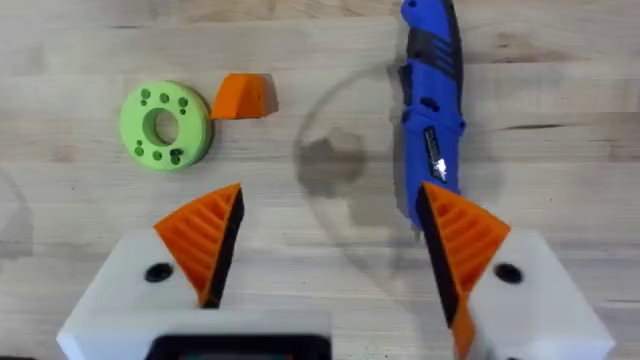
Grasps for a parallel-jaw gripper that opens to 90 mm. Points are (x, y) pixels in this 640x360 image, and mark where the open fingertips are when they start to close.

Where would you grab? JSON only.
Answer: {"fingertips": [[161, 72], [169, 123]]}

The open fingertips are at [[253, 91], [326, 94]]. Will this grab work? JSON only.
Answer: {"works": false, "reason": "finger_hits_object"}

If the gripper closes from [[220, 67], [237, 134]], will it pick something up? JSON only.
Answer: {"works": true}

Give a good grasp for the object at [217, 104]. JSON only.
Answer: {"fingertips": [[201, 92], [269, 102]]}

